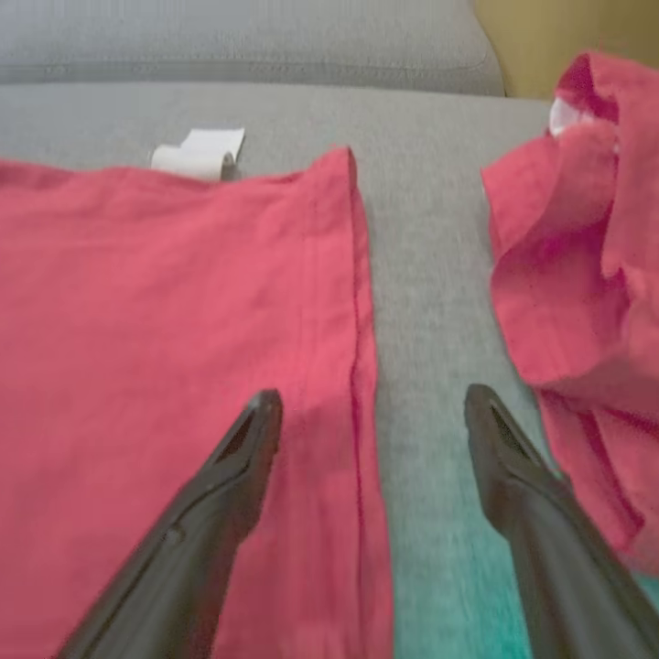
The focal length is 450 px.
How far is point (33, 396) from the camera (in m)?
0.114
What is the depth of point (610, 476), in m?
0.109
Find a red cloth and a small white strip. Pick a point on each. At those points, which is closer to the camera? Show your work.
Red cloth: pixel (54, 367), depth ~ 11.9 cm
Small white strip: pixel (199, 152), depth ~ 18.7 cm
Depths: 11.9 < 18.7
Closer to the camera: red cloth
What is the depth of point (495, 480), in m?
0.082
